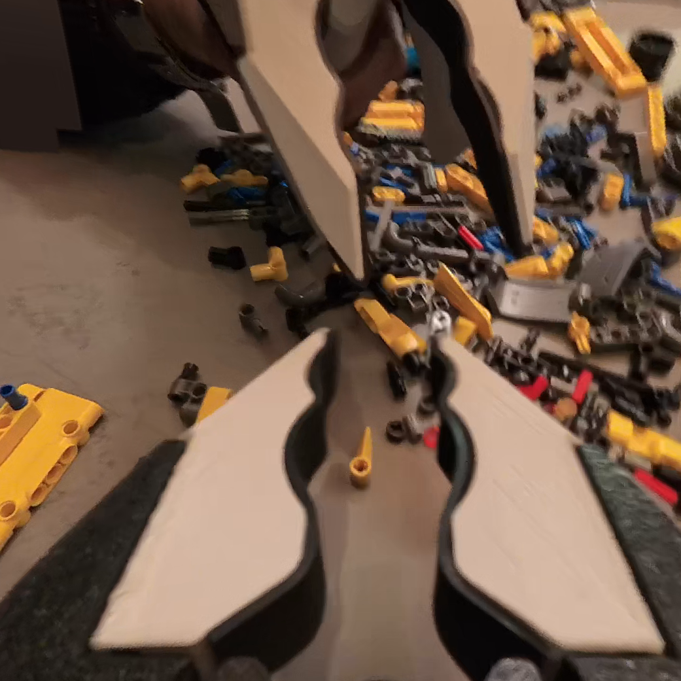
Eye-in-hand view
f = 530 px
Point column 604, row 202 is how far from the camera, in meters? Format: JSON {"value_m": 0.270}
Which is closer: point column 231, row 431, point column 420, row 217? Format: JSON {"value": "point column 231, row 431"}
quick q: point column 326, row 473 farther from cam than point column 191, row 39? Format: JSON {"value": false}
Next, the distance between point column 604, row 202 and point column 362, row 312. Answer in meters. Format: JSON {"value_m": 0.147}
